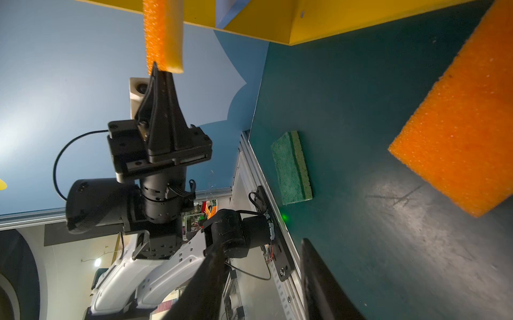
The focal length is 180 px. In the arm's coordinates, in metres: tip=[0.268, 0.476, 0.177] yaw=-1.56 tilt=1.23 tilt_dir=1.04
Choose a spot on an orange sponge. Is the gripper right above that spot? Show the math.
Orange sponge: pixel (453, 143)
Spot straight below the gripper: (426, 209)
Offset right in the image ≈ 0.027 m
Offset up in the image ≈ 0.053 m
Image right, in the arm's axes = (cos(yaw), sin(yaw)) = (cos(-1.56), sin(-1.56)) = (0.011, -1.000)
Image up, in the arm's axes = (-sin(yaw), cos(yaw)) = (1.000, 0.011)
Move = offset right × image right + offset up × image up = 0.027 × (0.011, -1.000) + 0.053 × (1.000, 0.011) = (0.053, -0.026) m
New position = tip + move = (0.268, 0.476) + (0.053, -0.026) = (0.321, 0.450) m
Length of the move = √(0.053² + (-0.026)²) = 0.059 m
Lined up (within 0.02 m)? 0.059 ≥ 0.02, so no
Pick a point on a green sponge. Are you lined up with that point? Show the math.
Green sponge: pixel (286, 148)
Spot straight below the gripper: (426, 209)
Offset right in the image ≈ -0.193 m
Offset up in the image ≈ 0.056 m
Image right, in the arm's axes = (cos(yaw), sin(yaw)) = (cos(-1.56), sin(-1.56)) = (0.011, -1.000)
Image up, in the arm's axes = (-sin(yaw), cos(yaw)) = (1.000, 0.011)
Move = offset right × image right + offset up × image up = -0.193 × (0.011, -1.000) + 0.056 × (1.000, 0.011) = (0.054, 0.194) m
New position = tip + move = (0.268, 0.476) + (0.054, 0.194) = (0.322, 0.670) m
Length of the move = √(0.054² + 0.194²) = 0.201 m
Lined up (within 0.02 m)? 0.201 ≥ 0.02, so no
